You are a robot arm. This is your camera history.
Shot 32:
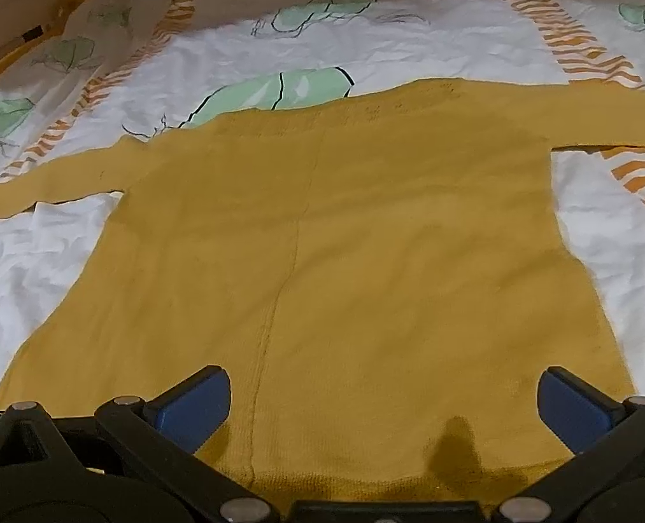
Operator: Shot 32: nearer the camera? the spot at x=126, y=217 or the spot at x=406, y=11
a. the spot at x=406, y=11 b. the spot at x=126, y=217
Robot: b. the spot at x=126, y=217
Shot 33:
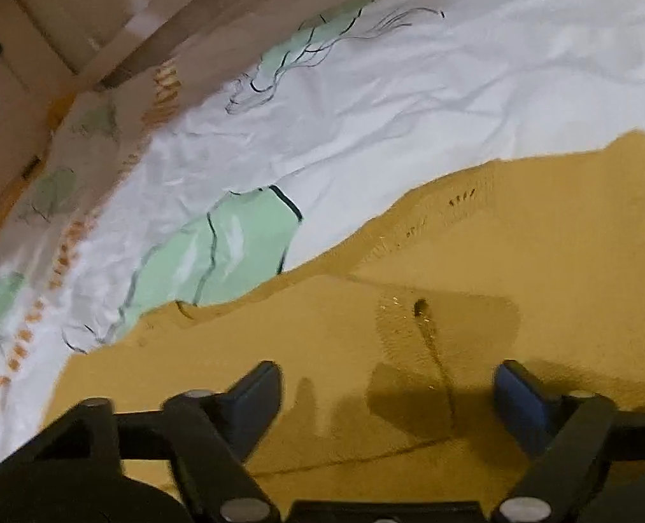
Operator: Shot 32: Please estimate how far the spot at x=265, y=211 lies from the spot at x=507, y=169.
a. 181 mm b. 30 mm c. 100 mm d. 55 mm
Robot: a. 181 mm
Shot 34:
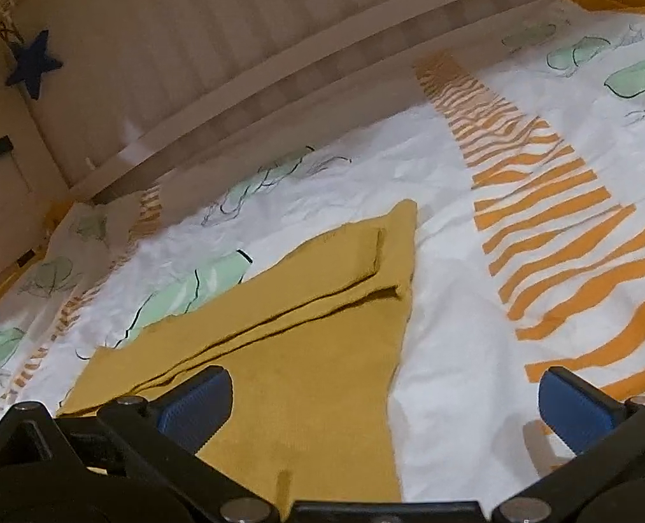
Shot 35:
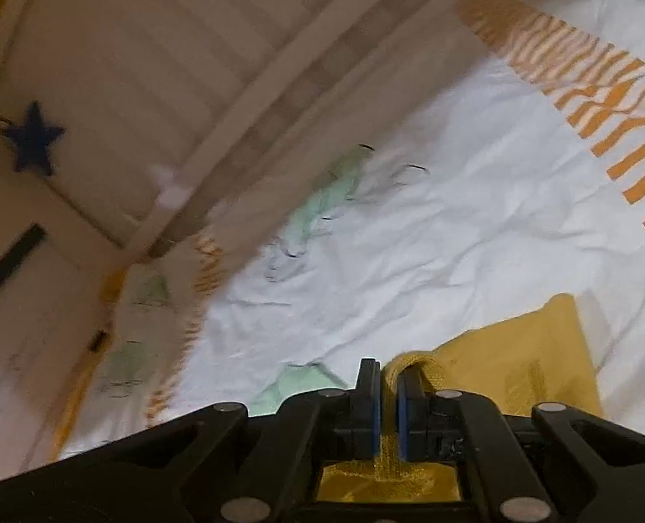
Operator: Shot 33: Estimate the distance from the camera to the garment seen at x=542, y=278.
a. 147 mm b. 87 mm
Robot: a. 147 mm
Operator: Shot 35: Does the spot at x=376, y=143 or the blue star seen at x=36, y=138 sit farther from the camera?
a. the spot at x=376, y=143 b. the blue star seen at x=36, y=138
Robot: b. the blue star seen at x=36, y=138
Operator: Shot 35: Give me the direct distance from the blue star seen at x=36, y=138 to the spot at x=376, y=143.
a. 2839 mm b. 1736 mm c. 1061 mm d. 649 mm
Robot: c. 1061 mm
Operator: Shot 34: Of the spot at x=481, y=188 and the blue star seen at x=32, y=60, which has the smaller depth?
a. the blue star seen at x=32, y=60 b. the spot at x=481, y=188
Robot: b. the spot at x=481, y=188
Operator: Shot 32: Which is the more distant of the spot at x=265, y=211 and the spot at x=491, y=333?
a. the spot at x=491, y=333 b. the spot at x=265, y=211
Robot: b. the spot at x=265, y=211
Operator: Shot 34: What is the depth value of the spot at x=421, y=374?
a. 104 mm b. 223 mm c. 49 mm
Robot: b. 223 mm
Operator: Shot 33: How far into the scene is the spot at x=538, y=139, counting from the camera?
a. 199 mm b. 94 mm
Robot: a. 199 mm
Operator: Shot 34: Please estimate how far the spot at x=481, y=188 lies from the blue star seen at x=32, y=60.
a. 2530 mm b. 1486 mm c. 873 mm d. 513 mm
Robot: b. 1486 mm
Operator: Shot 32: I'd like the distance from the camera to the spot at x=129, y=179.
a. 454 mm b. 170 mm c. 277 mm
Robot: a. 454 mm
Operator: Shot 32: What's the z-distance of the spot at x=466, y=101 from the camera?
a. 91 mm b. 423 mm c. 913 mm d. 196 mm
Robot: b. 423 mm
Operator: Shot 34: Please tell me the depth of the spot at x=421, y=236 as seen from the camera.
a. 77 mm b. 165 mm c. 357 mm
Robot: c. 357 mm
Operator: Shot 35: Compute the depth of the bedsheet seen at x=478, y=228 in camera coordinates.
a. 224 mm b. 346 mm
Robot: b. 346 mm
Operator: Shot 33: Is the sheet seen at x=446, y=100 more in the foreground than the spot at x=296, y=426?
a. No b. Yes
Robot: a. No
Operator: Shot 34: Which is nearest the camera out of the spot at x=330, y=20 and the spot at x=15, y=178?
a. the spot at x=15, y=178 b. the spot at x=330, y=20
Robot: b. the spot at x=330, y=20
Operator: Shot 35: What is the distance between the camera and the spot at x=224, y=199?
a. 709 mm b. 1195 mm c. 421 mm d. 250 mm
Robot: b. 1195 mm
